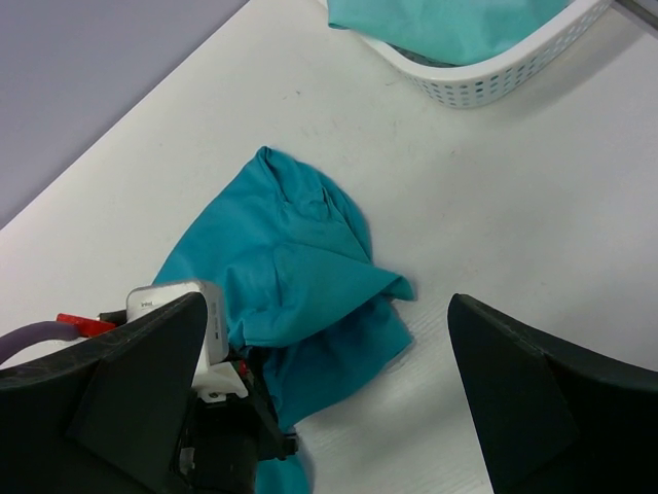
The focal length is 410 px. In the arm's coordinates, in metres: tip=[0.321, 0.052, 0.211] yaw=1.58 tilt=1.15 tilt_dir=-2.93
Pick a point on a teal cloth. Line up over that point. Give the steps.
Teal cloth: pixel (282, 239)
Going straight down, the gripper lands at: (428, 324)
Offset right in the image ≈ -0.137 m
Offset up in the image ≈ 0.085 m
Image right, in the arm's axes = (cos(yaw), sin(yaw)) = (cos(1.58), sin(1.58)) = (-0.009, 1.000)
Image up, in the arm's axes = (-sin(yaw), cos(yaw)) = (-1.000, -0.009)
Move = offset right × image right + offset up × image up = -0.137 × (-0.009, 1.000) + 0.085 × (-1.000, -0.009) = (-0.084, -0.138) m
Goal = tip + move = (0.321, 0.052) + (-0.084, -0.138) = (0.237, -0.086) m
Distance to move = √((-0.084)² + (-0.138)²) = 0.162 m
Lined up before the move (within 0.02 m)? 0.162 ≥ 0.02, so no
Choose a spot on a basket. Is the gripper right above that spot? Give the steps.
Basket: pixel (469, 86)
Going straight down, the gripper lands at: (428, 324)
Offset right in the image ≈ 0.052 m
Offset up in the image ≈ 0.180 m
Image right, in the arm's axes = (cos(yaw), sin(yaw)) = (cos(1.58), sin(1.58)) = (-0.009, 1.000)
Image up, in the arm's axes = (-sin(yaw), cos(yaw)) = (-1.000, -0.009)
Move = offset right × image right + offset up × image up = 0.052 × (-0.009, 1.000) + 0.180 × (-1.000, -0.009) = (-0.180, 0.050) m
Goal = tip + move = (0.321, 0.052) + (-0.180, 0.050) = (0.141, 0.102) m
Distance to move = √((-0.180)² + 0.050²) = 0.187 m
Lined up (within 0.02 m)? 0.187 ≥ 0.02, so no
